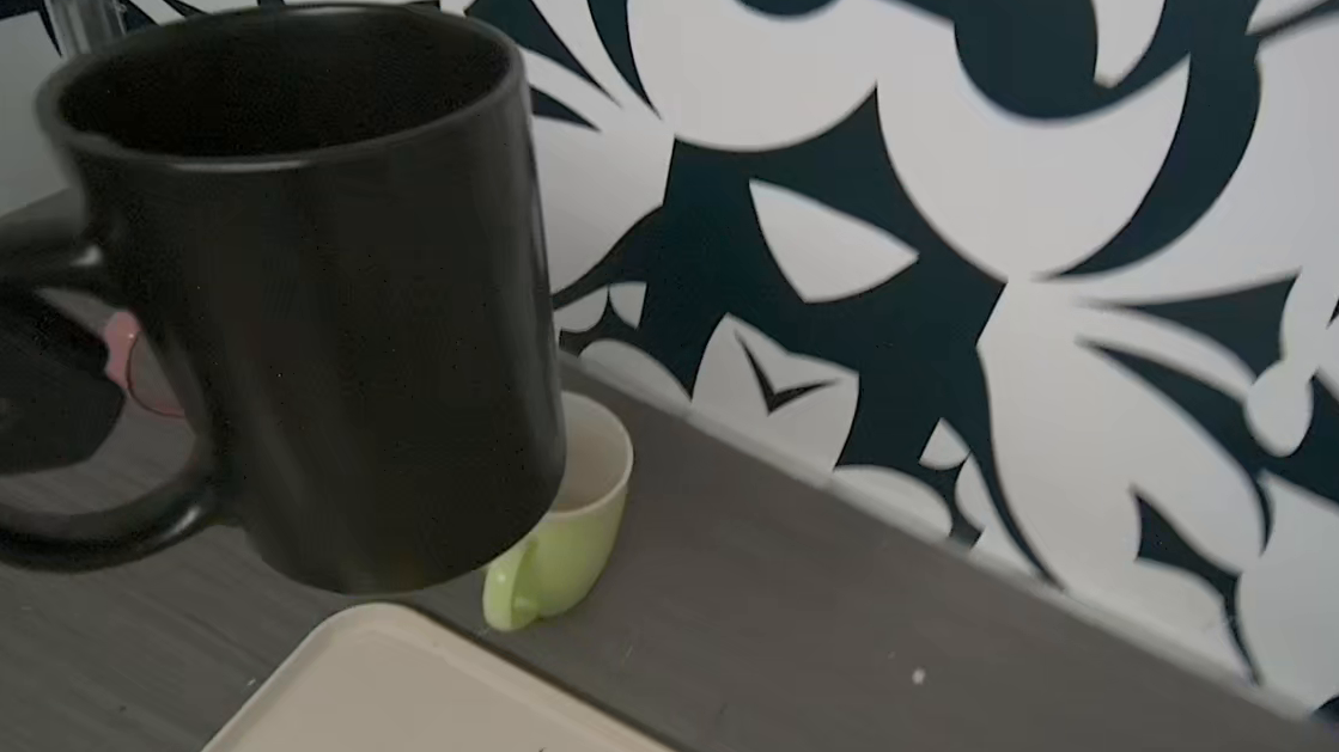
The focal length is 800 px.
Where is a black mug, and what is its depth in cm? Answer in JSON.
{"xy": [330, 379], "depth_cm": 14.5}
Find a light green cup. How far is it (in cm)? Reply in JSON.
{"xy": [546, 573], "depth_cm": 42.0}
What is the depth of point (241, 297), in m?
0.134
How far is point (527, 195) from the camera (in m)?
0.161
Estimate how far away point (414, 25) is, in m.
0.177
